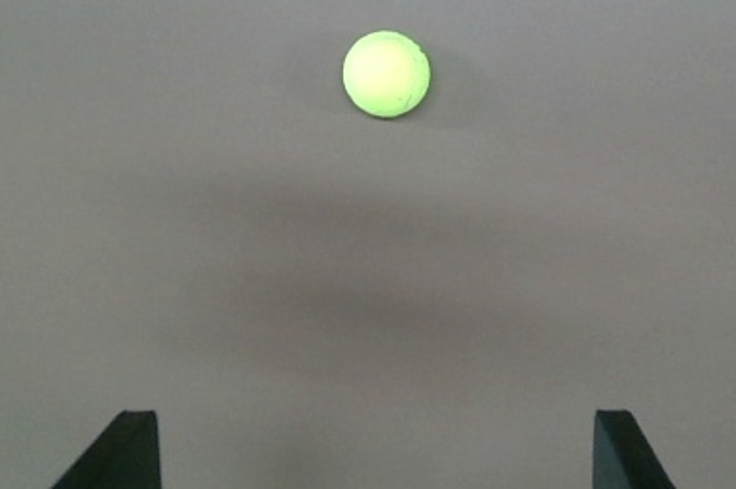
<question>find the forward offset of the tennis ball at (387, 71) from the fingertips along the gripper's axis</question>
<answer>39.8 centimetres</answer>
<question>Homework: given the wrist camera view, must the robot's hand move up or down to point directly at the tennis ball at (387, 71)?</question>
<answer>Up</answer>
